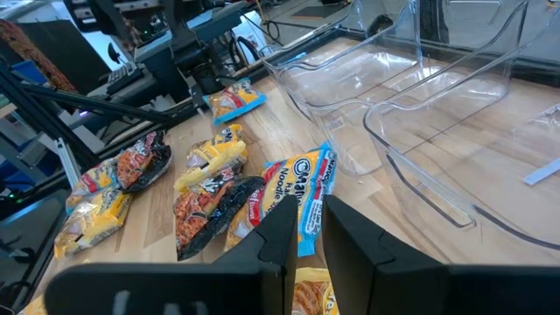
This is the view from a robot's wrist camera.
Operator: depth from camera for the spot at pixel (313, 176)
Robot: Around 31.4cm.
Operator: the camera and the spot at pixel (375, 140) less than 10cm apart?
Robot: No.
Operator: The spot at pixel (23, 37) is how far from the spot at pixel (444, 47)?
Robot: Around 334.3cm.
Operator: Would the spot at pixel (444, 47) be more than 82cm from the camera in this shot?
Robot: No.
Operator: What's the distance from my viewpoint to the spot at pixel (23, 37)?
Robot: Around 243.2cm.
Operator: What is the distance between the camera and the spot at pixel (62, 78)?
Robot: Around 267.6cm.
